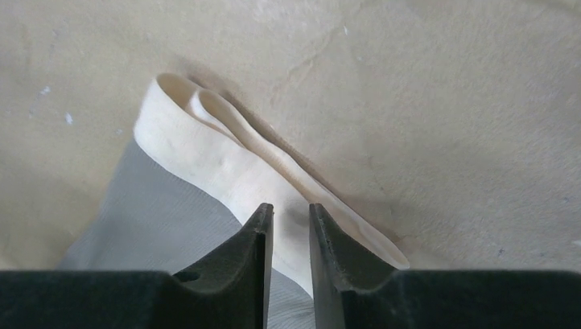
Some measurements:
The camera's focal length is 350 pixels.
What's the range from the camera to pixel (84, 158)? Roughly 8.5 inches
Find the depth of pixel (459, 102). Roughly 5.2 inches
How far from the camera would you say pixel (235, 9) is? Roughly 6.0 inches
Pixel (517, 141) is how far from the camera? Roughly 5.1 inches
Looking from the camera, how much further away is pixel (397, 129) than pixel (456, 281)? Roughly 4.4 inches
Pixel (397, 129) and pixel (84, 158): distance? Roughly 7.3 inches
How far off is pixel (456, 54) from whoever took this picture? Roughly 5.0 inches
